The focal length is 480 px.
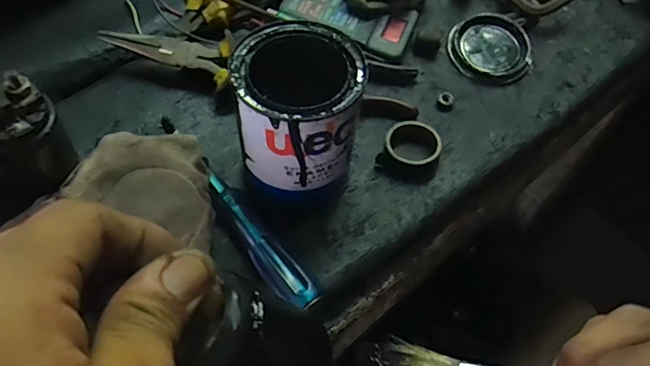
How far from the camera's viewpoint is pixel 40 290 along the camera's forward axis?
109 mm

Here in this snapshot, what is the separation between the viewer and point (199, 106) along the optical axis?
40.1 cm

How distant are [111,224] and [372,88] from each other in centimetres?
30.8

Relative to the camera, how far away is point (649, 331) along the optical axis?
0.209 metres

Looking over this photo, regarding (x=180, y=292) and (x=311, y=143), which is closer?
(x=180, y=292)

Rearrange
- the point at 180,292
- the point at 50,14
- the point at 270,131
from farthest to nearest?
the point at 50,14 → the point at 270,131 → the point at 180,292

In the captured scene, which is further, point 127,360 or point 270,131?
point 270,131

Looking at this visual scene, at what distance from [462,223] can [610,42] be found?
0.840 ft

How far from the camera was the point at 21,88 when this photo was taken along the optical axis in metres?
0.296

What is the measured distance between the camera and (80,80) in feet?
1.347

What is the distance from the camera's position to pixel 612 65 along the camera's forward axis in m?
0.460

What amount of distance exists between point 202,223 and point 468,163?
0.211 m

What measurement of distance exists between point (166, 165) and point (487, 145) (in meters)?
0.253

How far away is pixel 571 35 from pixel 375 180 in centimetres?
28.0

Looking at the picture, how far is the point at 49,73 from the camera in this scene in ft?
1.328

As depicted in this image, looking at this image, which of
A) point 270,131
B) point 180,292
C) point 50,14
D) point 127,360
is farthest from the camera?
point 50,14

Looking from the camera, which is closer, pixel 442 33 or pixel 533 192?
pixel 442 33

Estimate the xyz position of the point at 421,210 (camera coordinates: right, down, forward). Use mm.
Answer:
(72, 21, 362)

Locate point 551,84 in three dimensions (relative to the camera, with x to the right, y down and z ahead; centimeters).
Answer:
(20.8, -9.0, 44.4)

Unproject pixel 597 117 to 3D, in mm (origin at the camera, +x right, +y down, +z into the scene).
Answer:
(277, -67, 493)

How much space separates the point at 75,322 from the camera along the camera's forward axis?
116mm

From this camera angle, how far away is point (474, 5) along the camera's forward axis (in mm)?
504

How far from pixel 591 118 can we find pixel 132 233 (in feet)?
1.541
